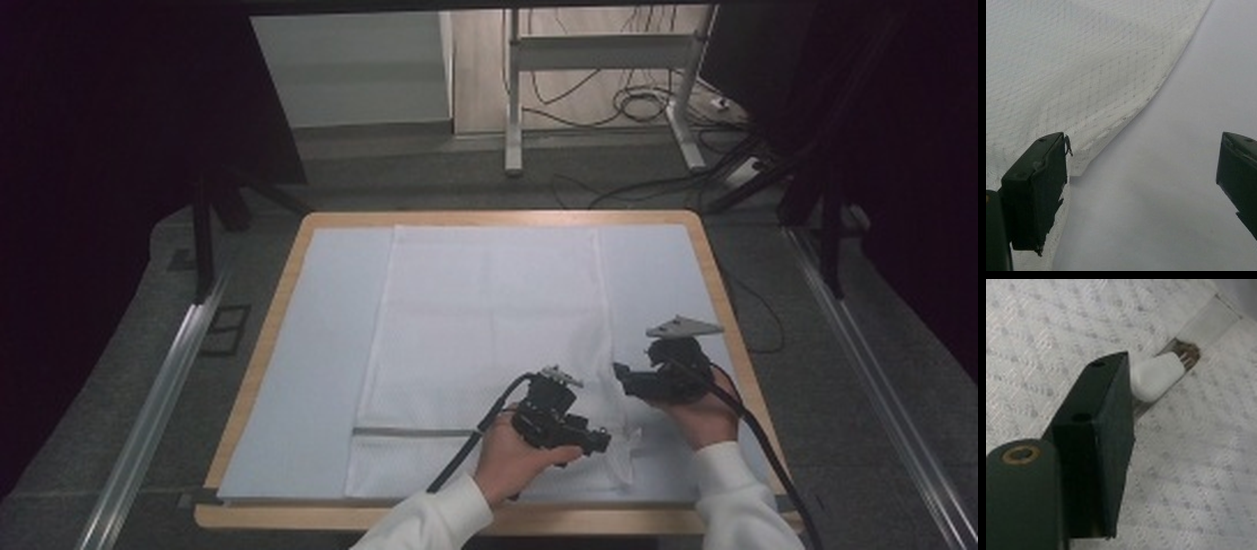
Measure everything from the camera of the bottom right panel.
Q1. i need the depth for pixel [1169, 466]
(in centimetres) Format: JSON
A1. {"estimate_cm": 12.4}

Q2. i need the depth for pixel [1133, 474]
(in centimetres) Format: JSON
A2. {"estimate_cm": 12.0}

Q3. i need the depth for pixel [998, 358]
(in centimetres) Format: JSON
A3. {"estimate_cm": 11.7}

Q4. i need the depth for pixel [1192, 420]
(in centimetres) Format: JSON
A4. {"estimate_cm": 13.0}

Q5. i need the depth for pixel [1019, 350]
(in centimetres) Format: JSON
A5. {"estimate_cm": 11.9}

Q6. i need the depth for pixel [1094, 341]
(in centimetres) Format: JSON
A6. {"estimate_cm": 12.7}

